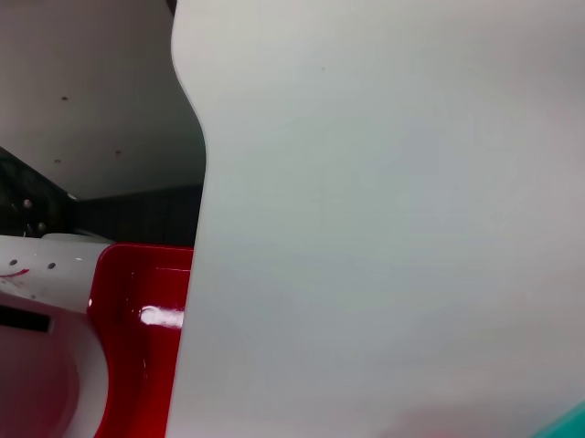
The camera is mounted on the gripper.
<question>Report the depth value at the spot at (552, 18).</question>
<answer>Depth: 22.8cm.</answer>
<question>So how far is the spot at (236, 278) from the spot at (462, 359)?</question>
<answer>approx 8.7cm</answer>
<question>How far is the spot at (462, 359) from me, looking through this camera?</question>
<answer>Estimated at 19.4cm.</answer>
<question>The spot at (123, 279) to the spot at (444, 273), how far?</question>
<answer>Straight line: 57.0cm.</answer>
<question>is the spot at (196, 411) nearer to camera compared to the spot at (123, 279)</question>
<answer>yes</answer>
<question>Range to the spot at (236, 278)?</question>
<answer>It's 21.1cm away.</answer>
